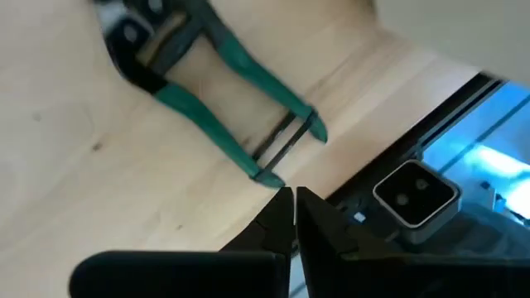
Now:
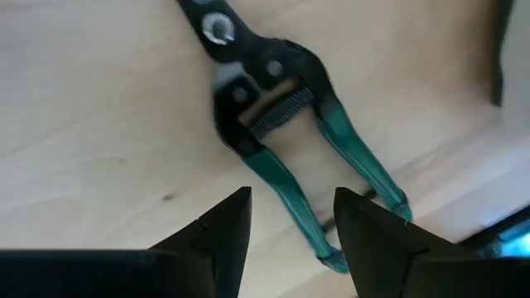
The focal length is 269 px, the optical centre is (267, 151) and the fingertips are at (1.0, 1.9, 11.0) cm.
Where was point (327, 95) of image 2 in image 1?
[212, 22]
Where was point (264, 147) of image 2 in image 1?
[169, 82]
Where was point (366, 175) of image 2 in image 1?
[277, 98]
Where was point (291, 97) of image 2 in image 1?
[182, 29]
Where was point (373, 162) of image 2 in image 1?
[279, 85]
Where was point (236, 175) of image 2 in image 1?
[156, 114]
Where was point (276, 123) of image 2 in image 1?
[173, 57]
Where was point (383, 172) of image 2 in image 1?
[292, 92]
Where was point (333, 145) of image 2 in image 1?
[237, 73]
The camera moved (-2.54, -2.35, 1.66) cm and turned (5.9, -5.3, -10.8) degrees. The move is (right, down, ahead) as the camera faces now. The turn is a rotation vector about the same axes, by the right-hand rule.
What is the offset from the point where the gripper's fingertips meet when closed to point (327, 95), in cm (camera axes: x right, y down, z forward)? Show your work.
Match in image 1: (212, 22)
Lens distortion: small
Without the rotation = (212, 22) rotated by (-5.9, 5.3, 10.8) degrees = (260, 50)
Disparity in x = 260 - 327 = -67 px
Pixels from centre = 260 - 267 = -7 px
Depth = (focal length * move right - pixels from centre * move ahead) / disparity = (269 * (-2.54) - (-7) * 1.66) / (-67) = (-683.26 - (-11.62)) / (-67) = -671.64 / (-67) = 10.0 cm
Right of the camera = (x - centre x) * depth / focal length = (327 - 267) * 10.0 / 269 = 2.2 cm
Down from the camera = (y - centre y) * depth / focal length = (95 - 151) * 10.0 / 269 = -2.1 cm
From the fingertips = (right, down, depth) - fingertips = (2.2, -2.1, 10.0) - (1.0, 1.9, 11.0) = (1.2, -4.0, -1.0) cm
Would closing now pinch that exact spot? no
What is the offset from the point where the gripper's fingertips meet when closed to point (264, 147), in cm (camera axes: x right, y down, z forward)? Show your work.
Match in image 1: (169, 82)
Lens distortion: small
Without the rotation = (169, 82) rotated by (-5.9, 5.3, 10.8) degrees = (209, 98)
Disparity in x = 209 - 264 = -55 px
Pixels from centre = 209 - 267 = -58 px
Depth = (focal length * move right - pixels from centre * move ahead) / disparity = (269 * (-2.54) - (-58) * 1.66) / (-55) = (-683.26 - (-96.28)) / (-55) = -586.98 / (-55) = 10.7 cm
Right of the camera = (x - centre x) * depth / focal length = (264 - 267) * 10.7 / 269 = -0.1 cm
Down from the camera = (y - centre y) * depth / focal length = (147 - 151) * 10.7 / 269 = -0.2 cm
From the fingertips = (right, down, depth) - fingertips = (-0.1, -0.2, 10.7) - (1.0, 1.9, 11.0) = (-1.1, -2.1, -0.3) cm
Would closing now pinch that exact spot? no
